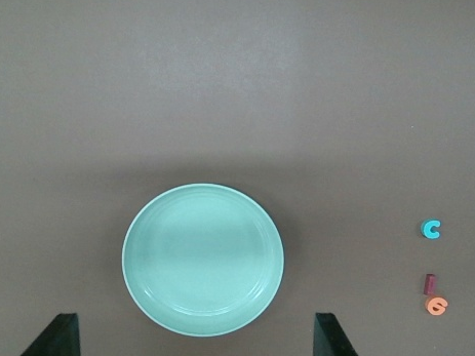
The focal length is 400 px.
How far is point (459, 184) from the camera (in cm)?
50.2
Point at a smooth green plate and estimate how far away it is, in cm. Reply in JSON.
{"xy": [202, 259], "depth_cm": 50.6}
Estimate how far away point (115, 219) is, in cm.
50.1
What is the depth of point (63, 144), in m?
0.485
